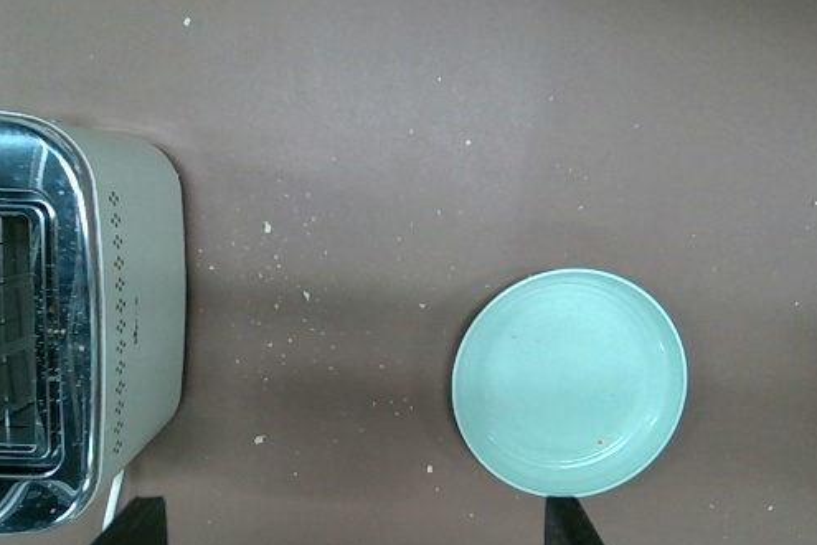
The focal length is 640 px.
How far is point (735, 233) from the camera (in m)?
0.54
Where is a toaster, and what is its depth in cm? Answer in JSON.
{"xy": [56, 218], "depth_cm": 34.9}
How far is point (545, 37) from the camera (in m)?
0.52
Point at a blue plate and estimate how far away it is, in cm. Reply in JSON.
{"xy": [570, 364], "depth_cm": 55.0}
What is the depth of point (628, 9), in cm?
52.0
